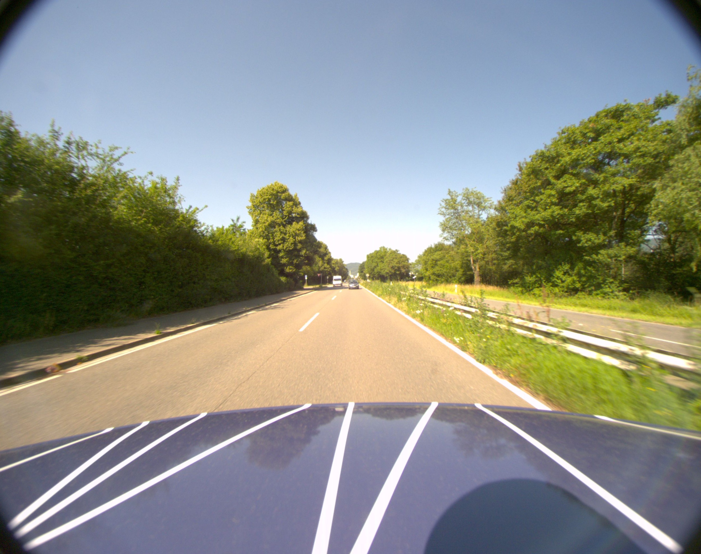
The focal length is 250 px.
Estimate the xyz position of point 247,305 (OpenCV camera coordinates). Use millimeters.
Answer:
(-6874, 1679, 16276)

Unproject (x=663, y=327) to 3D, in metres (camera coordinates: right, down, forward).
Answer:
(11.28, 1.73, 8.93)

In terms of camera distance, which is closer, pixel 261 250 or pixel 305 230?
pixel 261 250

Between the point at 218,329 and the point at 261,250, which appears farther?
the point at 261,250

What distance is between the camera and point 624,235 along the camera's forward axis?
1629 cm

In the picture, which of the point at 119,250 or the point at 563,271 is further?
the point at 563,271

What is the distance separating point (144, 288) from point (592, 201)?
1011 inches

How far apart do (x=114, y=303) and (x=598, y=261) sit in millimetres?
24591

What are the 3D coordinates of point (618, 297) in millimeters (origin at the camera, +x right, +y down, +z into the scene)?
(17033, 1123, 15756)

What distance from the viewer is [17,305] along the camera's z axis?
6.21 m

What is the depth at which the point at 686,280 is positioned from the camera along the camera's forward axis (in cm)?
1876

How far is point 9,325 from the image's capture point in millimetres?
6049

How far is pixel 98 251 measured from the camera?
318 inches

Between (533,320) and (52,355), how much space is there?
14.8 meters

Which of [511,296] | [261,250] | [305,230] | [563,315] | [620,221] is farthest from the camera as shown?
[305,230]

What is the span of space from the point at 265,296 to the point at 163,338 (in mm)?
15987

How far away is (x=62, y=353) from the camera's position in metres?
5.85

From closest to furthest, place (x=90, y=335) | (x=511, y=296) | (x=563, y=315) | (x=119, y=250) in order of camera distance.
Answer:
(x=90, y=335), (x=119, y=250), (x=563, y=315), (x=511, y=296)

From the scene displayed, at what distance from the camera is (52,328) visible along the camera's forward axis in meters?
6.84

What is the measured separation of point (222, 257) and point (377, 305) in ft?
34.2

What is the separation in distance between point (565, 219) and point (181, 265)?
26.3 m

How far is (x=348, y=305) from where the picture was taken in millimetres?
15667

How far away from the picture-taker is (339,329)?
8.06 meters
